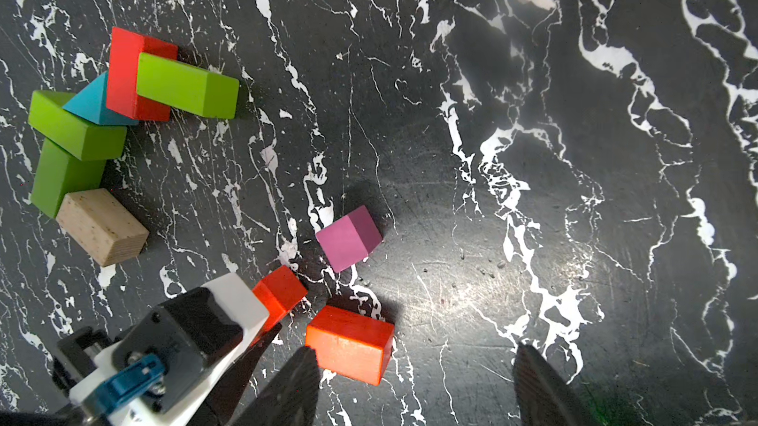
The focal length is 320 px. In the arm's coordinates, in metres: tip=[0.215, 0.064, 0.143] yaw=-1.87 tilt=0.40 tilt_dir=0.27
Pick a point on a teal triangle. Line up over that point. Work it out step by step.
Teal triangle: pixel (88, 103)
Going straight down, the gripper lands at: (470, 235)
Error right in the picture ~ -0.294 m
Error up in the picture ~ 0.086 m
Picture right, in the arm's axes = (cos(yaw), sin(yaw)) = (cos(-1.87), sin(-1.87)) = (-0.295, -0.956)
Picture up, in the arm's axes = (-sin(yaw), cos(yaw)) = (0.956, -0.295)
Move = error right * picture right + error up * picture up = -0.294 * (-0.295, -0.956) + 0.086 * (0.956, -0.295) = (0.169, 0.256) m
Goal = tip + move = (0.215, 0.064) + (0.169, 0.256) = (0.384, 0.320) m
Distance to move = sqrt(0.169**2 + 0.256**2) = 0.307 m
Lined up to begin with (within 0.02 m)? 0.307 >= 0.02, so no
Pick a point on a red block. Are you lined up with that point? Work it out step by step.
Red block: pixel (128, 44)
Going straight down, the gripper lands at: (470, 235)
Error right in the picture ~ -0.248 m
Error up in the picture ~ 0.125 m
Picture right, in the arm's axes = (cos(yaw), sin(yaw)) = (cos(-1.87), sin(-1.87)) = (-0.295, -0.956)
Picture up, in the arm's axes = (-sin(yaw), cos(yaw)) = (0.956, -0.295)
Move = error right * picture right + error up * picture up = -0.248 * (-0.295, -0.956) + 0.125 * (0.956, -0.295) = (0.193, 0.200) m
Goal = tip + move = (0.215, 0.064) + (0.193, 0.200) = (0.408, 0.264) m
Distance to move = sqrt(0.193**2 + 0.200**2) = 0.278 m
Lined up (within 0.02 m)? 0.278 >= 0.02, so no
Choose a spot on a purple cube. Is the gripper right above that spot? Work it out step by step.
Purple cube: pixel (351, 238)
Going straight down, the gripper lands at: (470, 235)
Error right in the picture ~ -0.076 m
Error up in the picture ~ 0.001 m
Picture right, in the arm's axes = (cos(yaw), sin(yaw)) = (cos(-1.87), sin(-1.87)) = (-0.295, -0.956)
Picture up, in the arm's axes = (-sin(yaw), cos(yaw)) = (0.956, -0.295)
Move = error right * picture right + error up * picture up = -0.076 * (-0.295, -0.956) + 0.001 * (0.956, -0.295) = (0.023, 0.072) m
Goal = tip + move = (0.215, 0.064) + (0.023, 0.072) = (0.238, 0.136) m
Distance to move = sqrt(0.023**2 + 0.072**2) = 0.076 m
Lined up (within 0.02 m)? 0.076 >= 0.02, so no
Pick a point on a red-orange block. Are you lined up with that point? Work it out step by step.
Red-orange block: pixel (351, 339)
Going straight down, the gripper lands at: (470, 235)
Error right in the picture ~ -0.078 m
Error up in the picture ~ -0.068 m
Picture right, in the arm's axes = (cos(yaw), sin(yaw)) = (cos(-1.87), sin(-1.87)) = (-0.295, -0.956)
Picture up, in the arm's axes = (-sin(yaw), cos(yaw)) = (0.956, -0.295)
Move = error right * picture right + error up * picture up = -0.078 * (-0.295, -0.956) + (-0.068) * (0.956, -0.295) = (-0.042, 0.095) m
Goal = tip + move = (0.215, 0.064) + (-0.042, 0.095) = (0.173, 0.159) m
Distance to move = sqrt((-0.042)**2 + 0.095**2) = 0.104 m
Lined up (within 0.02 m)? 0.104 >= 0.02, so no
